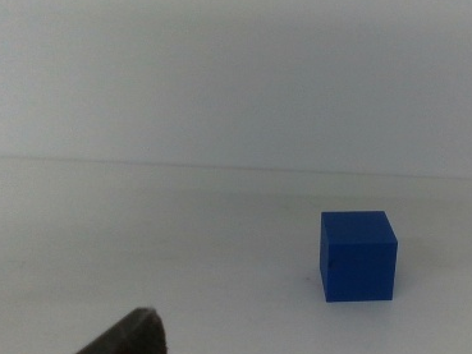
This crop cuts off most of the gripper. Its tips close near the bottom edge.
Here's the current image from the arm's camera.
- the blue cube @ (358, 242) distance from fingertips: 29 centimetres
